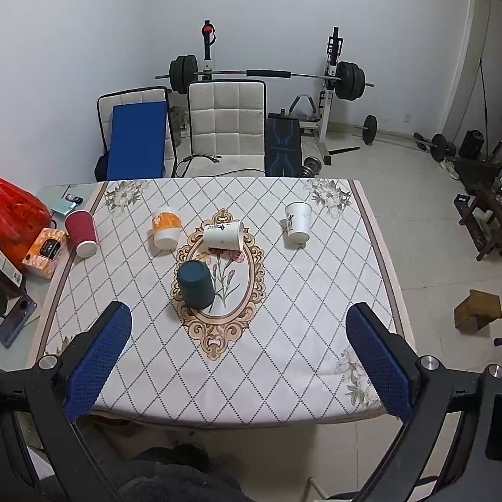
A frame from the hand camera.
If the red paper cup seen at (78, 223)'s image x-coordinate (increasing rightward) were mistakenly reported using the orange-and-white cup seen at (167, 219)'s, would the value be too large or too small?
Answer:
Too large
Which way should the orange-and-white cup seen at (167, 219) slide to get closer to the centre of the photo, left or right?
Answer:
Right
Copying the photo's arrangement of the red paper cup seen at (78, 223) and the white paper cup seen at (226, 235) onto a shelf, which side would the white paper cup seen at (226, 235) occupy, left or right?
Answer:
Right
